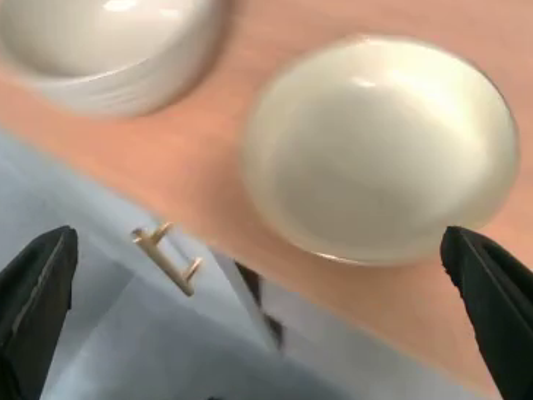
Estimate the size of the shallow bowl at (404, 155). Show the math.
Real size ≈ 14.5 cm
Edge pixels: (247, 128), (514, 175)
Size in the image = √((514 − 247)² + (175 − 128)²) = 271 px
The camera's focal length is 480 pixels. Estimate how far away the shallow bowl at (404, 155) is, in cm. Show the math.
Depth = focal length × real size ÷ size in the image = 480 × 14.5 ÷ 271 = 25.7 cm
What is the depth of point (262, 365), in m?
1.009
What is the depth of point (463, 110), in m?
0.265
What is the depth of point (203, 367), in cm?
104.9
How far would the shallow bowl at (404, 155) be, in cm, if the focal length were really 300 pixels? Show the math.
Depth = focal length × real size ÷ size in the image = 300 × 14.5 ÷ 271 = 16.1 cm
